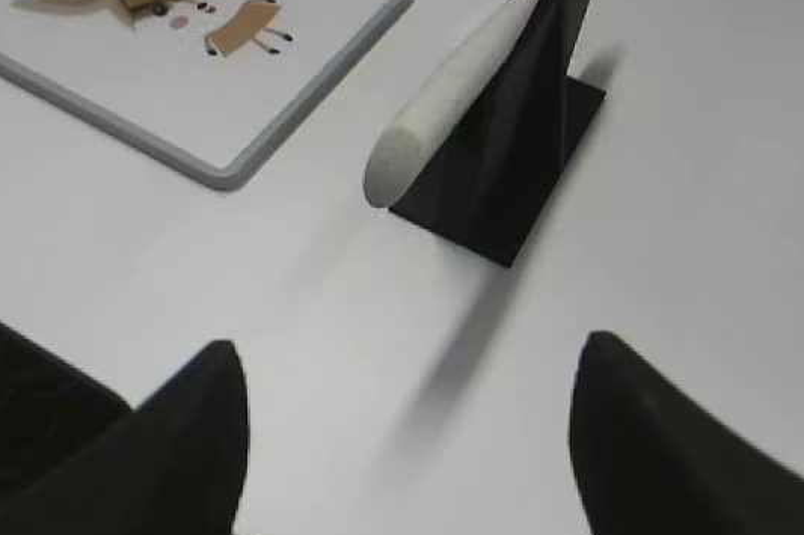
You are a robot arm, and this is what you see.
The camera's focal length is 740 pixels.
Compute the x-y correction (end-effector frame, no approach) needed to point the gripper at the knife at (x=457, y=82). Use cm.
You'd go 2.0 cm to the right and 1.2 cm up.
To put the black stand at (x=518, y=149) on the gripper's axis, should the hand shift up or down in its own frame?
In the gripper's own frame, pointing straight at the black stand at (x=518, y=149) requires the gripper to move down.
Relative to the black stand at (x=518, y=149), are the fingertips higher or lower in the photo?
The fingertips are lower in the photo.
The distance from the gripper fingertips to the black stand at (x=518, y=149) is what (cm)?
It's 33.0 cm.
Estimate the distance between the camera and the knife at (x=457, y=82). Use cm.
It's roughly 28.2 cm from the lens.
